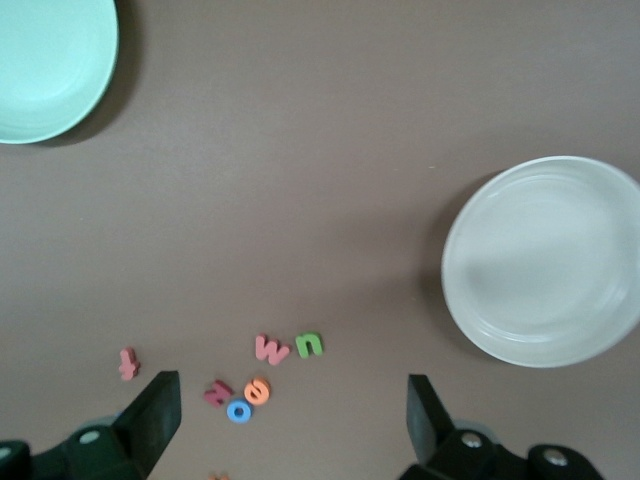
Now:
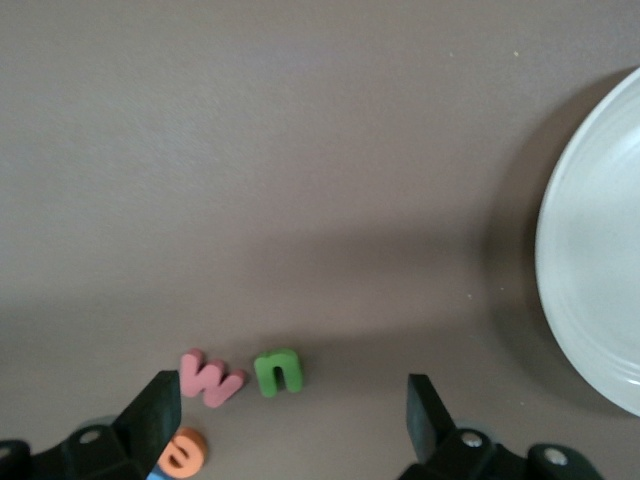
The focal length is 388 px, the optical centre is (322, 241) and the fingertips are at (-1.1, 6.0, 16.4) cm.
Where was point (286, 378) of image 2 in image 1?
[313, 347]
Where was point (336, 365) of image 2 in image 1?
[340, 339]
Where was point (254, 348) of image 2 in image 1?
[294, 331]
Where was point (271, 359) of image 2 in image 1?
[304, 337]
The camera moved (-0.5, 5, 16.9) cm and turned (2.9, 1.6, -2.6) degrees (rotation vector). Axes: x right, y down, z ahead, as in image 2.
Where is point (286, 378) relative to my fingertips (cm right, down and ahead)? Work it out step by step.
Same point in image 1: (313, 347)
Lens distortion: small
With the camera's turn undone = (313, 347) rotated by (-2.9, -1.6, 2.6) degrees = (297, 368)
Shift in x = 297 - 286 = 11 px
Pixels from centre = 297 - 322 = -25 px
Depth = (focal length * move right - pixels from centre * move ahead) / shift = (388 * (-0.5) - (-25) * 16.9) / 11 = (-194 - (-422.5)) / 11 = 228.5 / 11 = 20.8 cm
Right of the camera = (x - centre x) * depth / focal length = (286 - 322) * 20.8 / 388 = -1.9 cm
Down from the camera = (y - centre y) * depth / focal length = (378 - 241) * 20.8 / 388 = 7.3 cm
From the fingertips = (right, down, depth) - fingertips = (-1.9, 7.3, 20.8) - (-1.1, 6.0, 16.4) = (-0.8, 1.3, 4.4) cm
Is that point where the fingertips would close? no
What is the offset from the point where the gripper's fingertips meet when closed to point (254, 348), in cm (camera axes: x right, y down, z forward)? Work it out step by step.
Same point in image 1: (294, 331)
Lens distortion: small
With the camera's turn undone = (294, 331) rotated by (-2.9, -1.6, 2.6) degrees = (278, 351)
Shift in x = 278 - 254 = 24 px
Pixels from centre = 278 - 322 = -44 px
Depth = (focal length * move right - pixels from centre * move ahead) / shift = (388 * (-0.5) - (-44) * 16.9) / 24 = (-194 - (-743.6)) / 24 = 549.6 / 24 = 22.9 cm
Right of the camera = (x - centre x) * depth / focal length = (254 - 322) * 22.9 / 388 = -4.0 cm
Down from the camera = (y - centre y) * depth / focal length = (348 - 241) * 22.9 / 388 = 6.3 cm
From the fingertips = (right, down, depth) - fingertips = (-4.0, 6.3, 22.9) - (-1.1, 6.0, 16.4) = (-2.9, 0.3, 6.5) cm
Is that point where the fingertips would close? no
